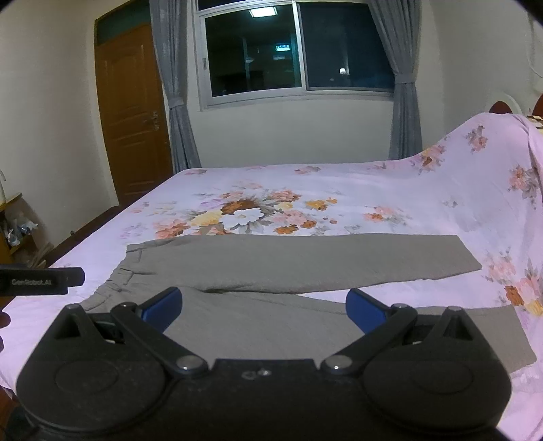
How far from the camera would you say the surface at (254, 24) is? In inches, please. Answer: The surface at (254, 24) sits about 62.5 in away.
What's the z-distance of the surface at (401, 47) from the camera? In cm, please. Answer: Approximately 134.4 cm.
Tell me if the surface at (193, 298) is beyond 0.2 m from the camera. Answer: Yes.
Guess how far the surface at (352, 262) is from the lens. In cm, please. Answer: Estimated at 51.8 cm.
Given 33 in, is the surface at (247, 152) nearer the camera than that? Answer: No.
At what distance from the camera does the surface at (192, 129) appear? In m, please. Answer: 2.021 m.
